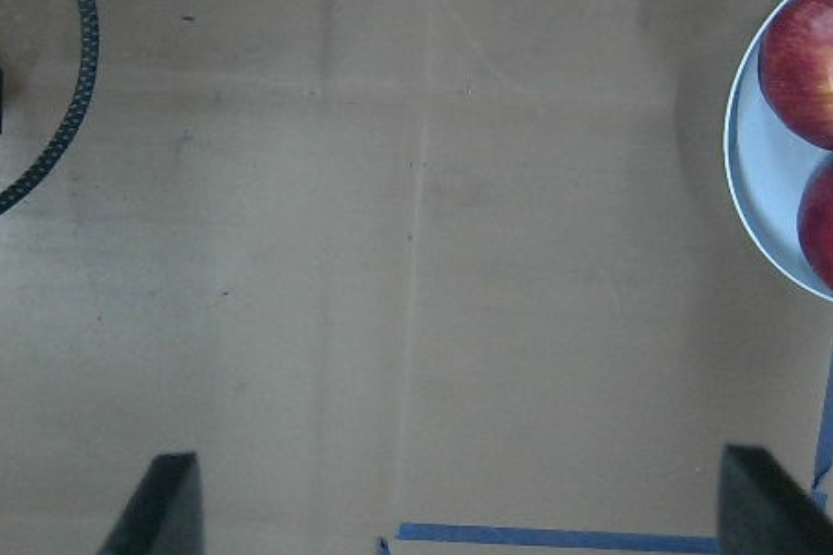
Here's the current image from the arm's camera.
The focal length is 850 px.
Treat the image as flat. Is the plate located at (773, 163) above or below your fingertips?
In the image, the plate located at (773, 163) is above the fingertips.
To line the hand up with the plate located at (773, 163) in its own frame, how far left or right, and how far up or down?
It's 17.5 cm to the right and 3.1 cm up.
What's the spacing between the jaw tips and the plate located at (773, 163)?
I'd put it at 32.1 cm.
